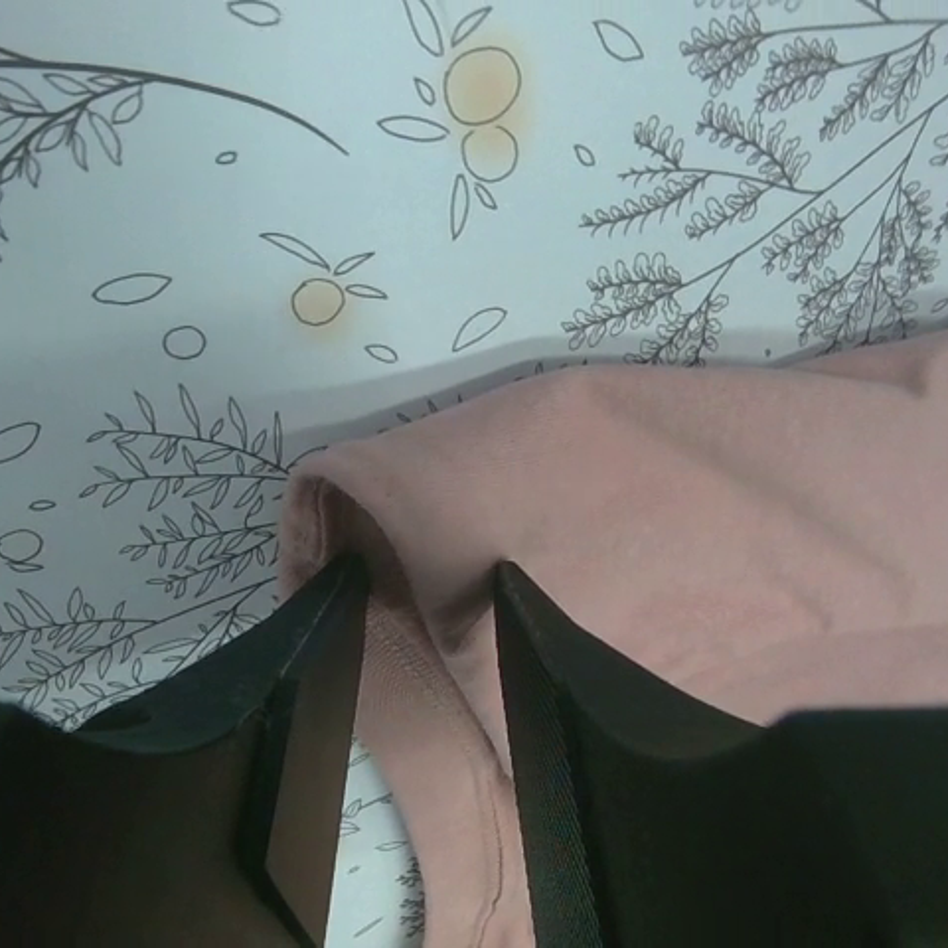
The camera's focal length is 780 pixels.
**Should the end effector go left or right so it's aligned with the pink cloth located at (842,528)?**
The pink cloth located at (842,528) lies to the gripper's right.

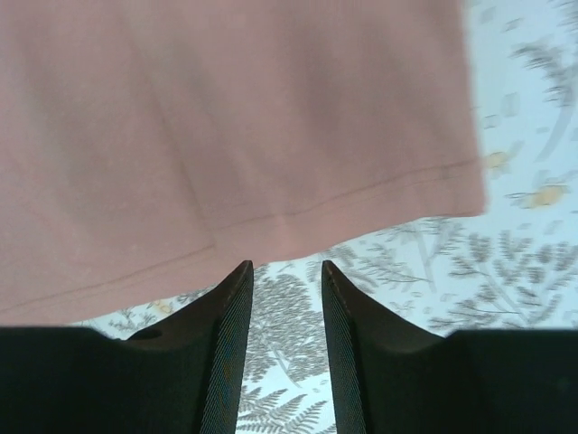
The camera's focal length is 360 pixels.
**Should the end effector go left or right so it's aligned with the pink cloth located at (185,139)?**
The pink cloth located at (185,139) lies to the gripper's left.

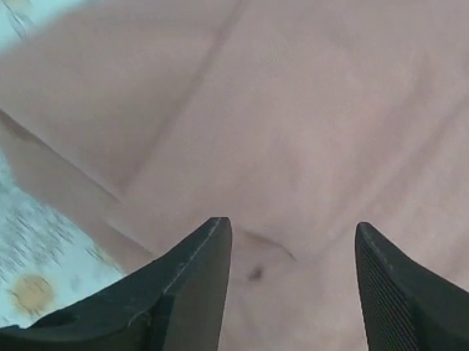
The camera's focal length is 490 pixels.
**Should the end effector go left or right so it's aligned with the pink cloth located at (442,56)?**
The pink cloth located at (442,56) lies to the gripper's right.

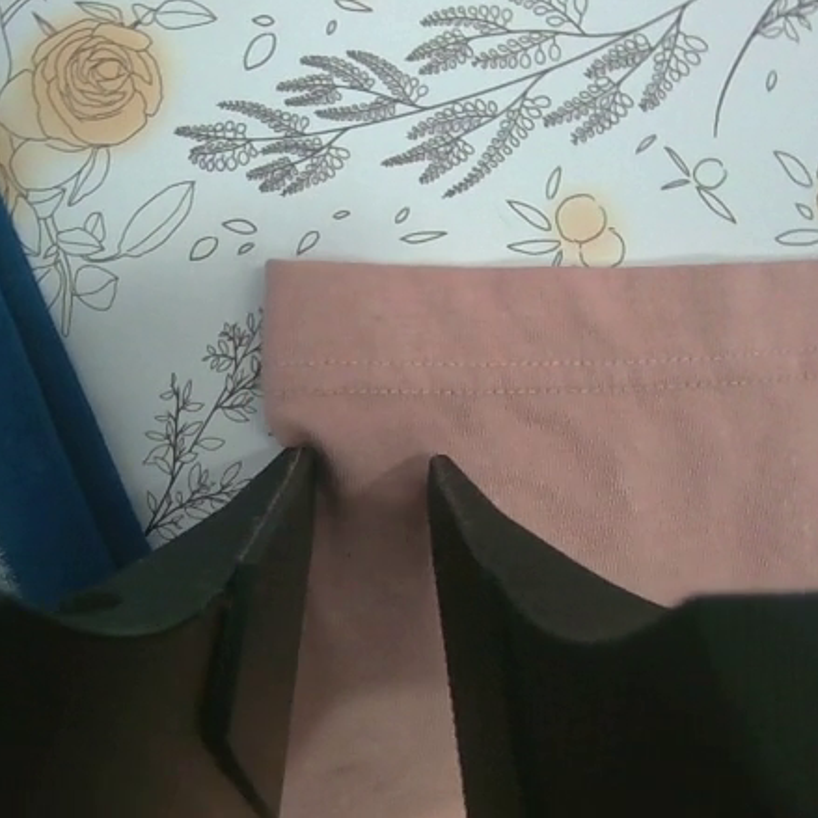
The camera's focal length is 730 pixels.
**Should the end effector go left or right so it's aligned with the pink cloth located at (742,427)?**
The pink cloth located at (742,427) lies to the gripper's right.

